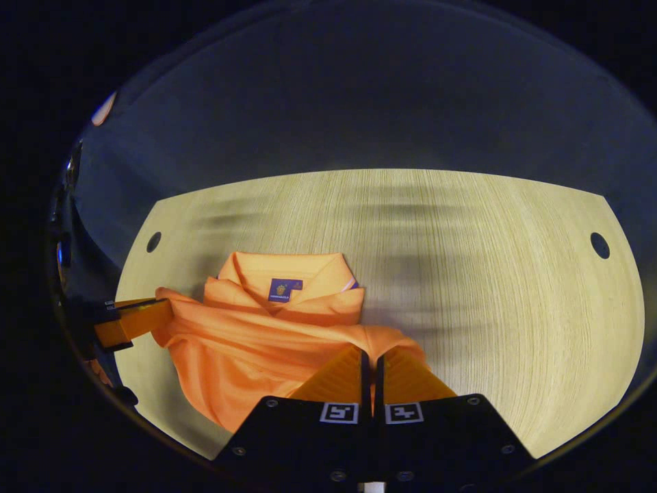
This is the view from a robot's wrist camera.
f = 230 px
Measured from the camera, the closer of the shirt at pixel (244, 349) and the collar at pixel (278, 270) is the shirt.
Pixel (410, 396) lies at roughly 0.072 m from the camera.
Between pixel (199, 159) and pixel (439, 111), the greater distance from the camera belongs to pixel (199, 159).
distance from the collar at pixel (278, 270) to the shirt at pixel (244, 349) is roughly 0.118 m
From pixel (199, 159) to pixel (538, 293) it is 0.539 m.
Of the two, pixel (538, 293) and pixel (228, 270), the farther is pixel (228, 270).
